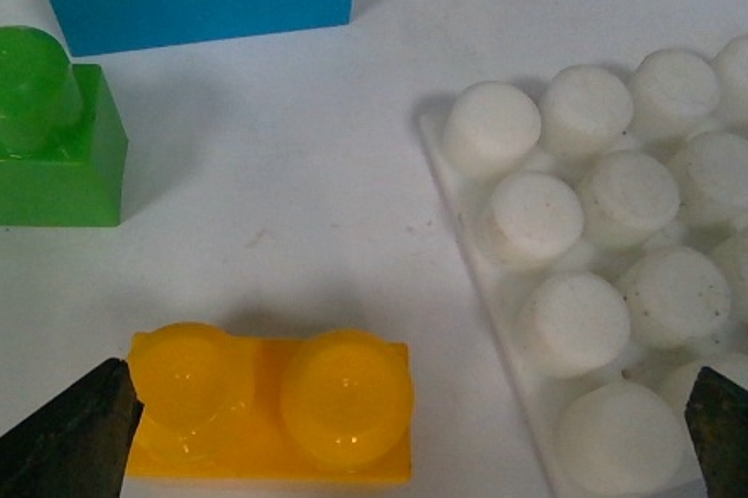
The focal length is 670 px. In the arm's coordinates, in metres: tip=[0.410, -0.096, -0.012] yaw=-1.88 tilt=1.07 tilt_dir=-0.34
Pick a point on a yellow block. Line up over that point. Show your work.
Yellow block: pixel (268, 404)
Going straight down, the gripper lands at: (385, 439)
Offset right in the image ≈ -0.023 m
Offset up in the image ≈ 0.010 m
Image right, in the arm's axes = (cos(yaw), sin(yaw)) = (cos(-1.88), sin(-1.88)) = (-0.304, -0.953)
Image up, in the arm's axes = (-sin(yaw), cos(yaw)) = (0.953, -0.304)
Move = offset right × image right + offset up × image up = -0.023 × (-0.304, -0.953) + 0.010 × (0.953, -0.304) = (0.017, 0.019) m
New position = tip + move = (0.410, -0.096) + (0.017, 0.019) = (0.427, -0.077) m
Distance to move = √(0.017² + 0.019²) = 0.025 m
Lined up before the move (within 0.02 m)? 0.025 ≥ 0.02, so no
